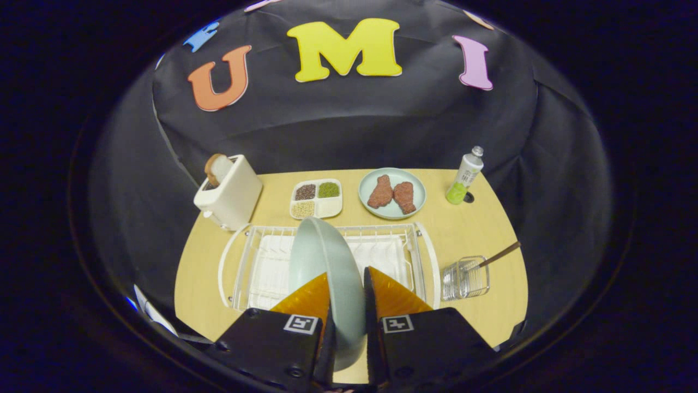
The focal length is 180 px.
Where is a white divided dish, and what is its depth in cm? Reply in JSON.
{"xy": [325, 205], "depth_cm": 52.9}
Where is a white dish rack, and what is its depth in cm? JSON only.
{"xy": [384, 247], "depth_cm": 41.4}
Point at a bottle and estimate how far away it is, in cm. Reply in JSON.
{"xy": [471, 162], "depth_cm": 37.8}
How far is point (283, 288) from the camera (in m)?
0.342
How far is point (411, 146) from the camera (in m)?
0.676
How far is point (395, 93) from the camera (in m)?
0.493
